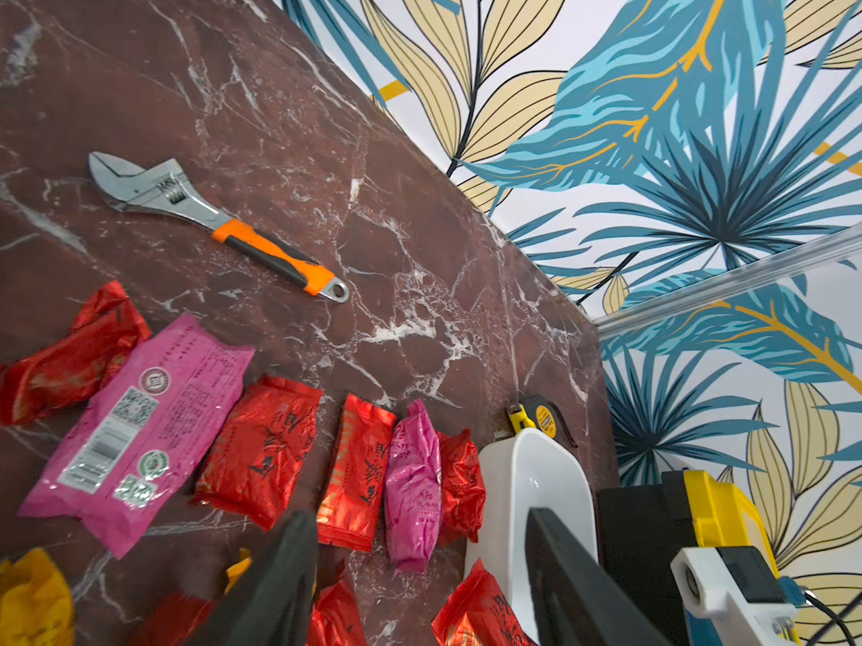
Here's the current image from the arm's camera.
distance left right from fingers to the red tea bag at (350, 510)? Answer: left by 2.1 in
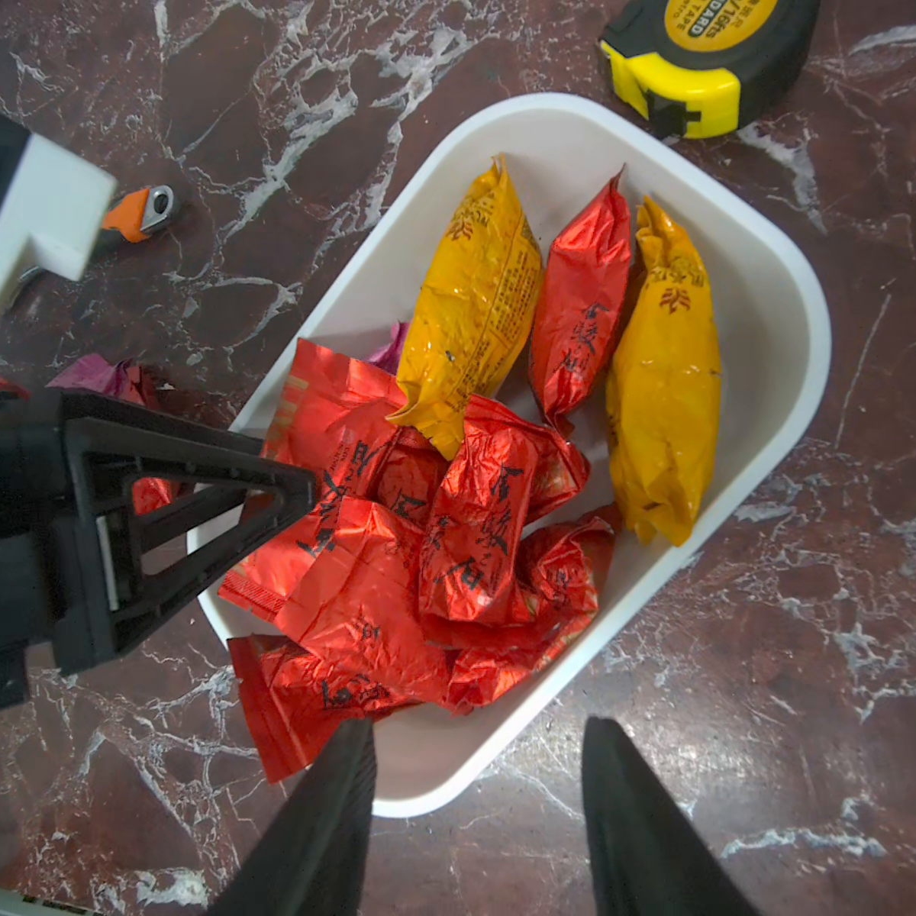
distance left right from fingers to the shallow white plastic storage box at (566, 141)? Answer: right by 1.3 in
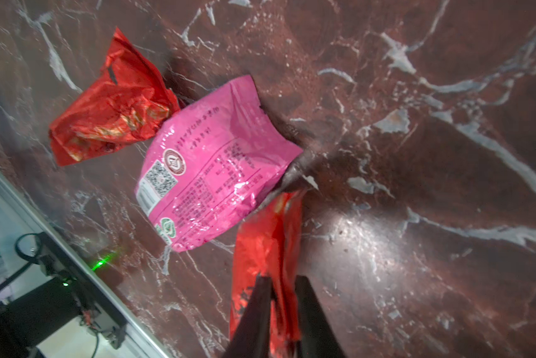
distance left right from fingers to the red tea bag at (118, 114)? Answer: left by 4.1 in
